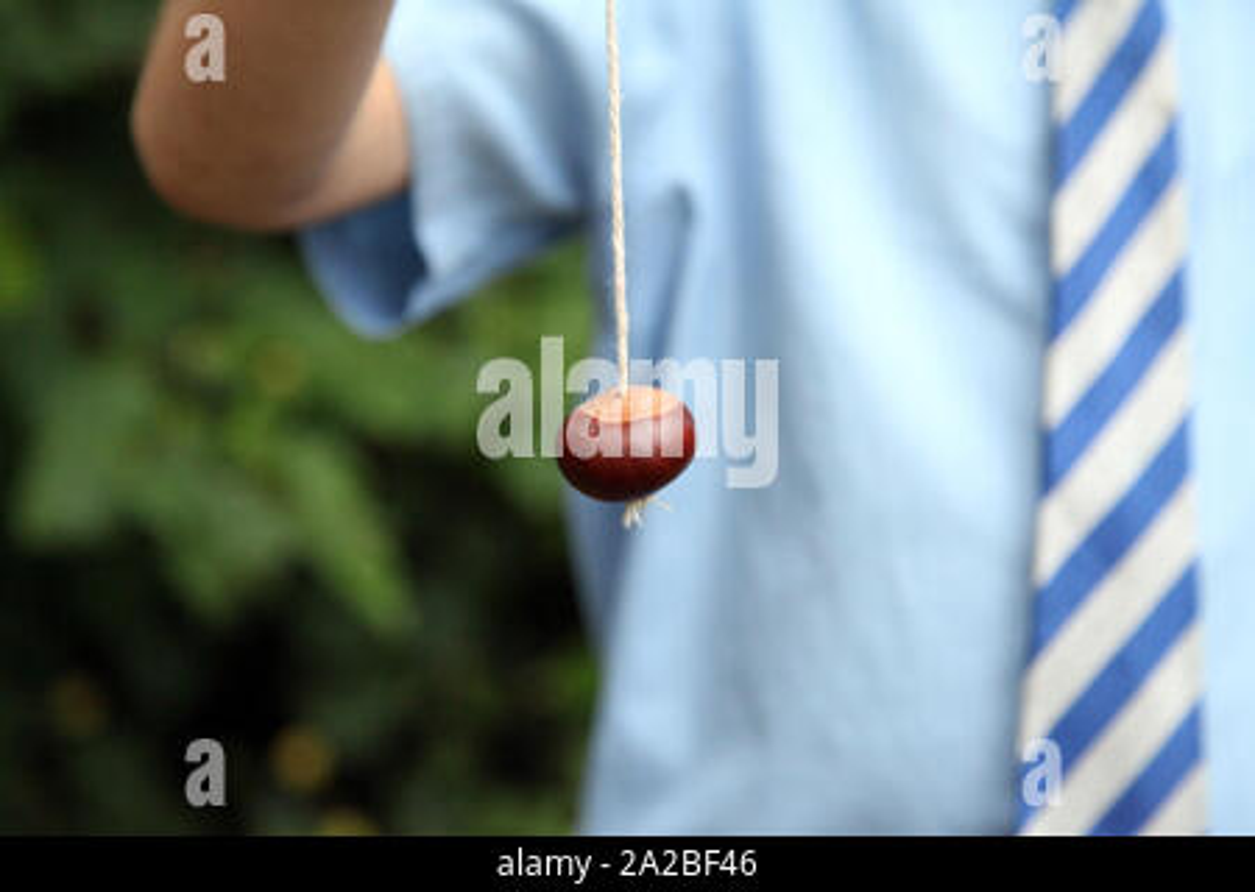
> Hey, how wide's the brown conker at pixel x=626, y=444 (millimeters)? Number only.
32
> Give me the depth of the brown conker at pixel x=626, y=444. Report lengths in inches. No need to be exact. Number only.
23
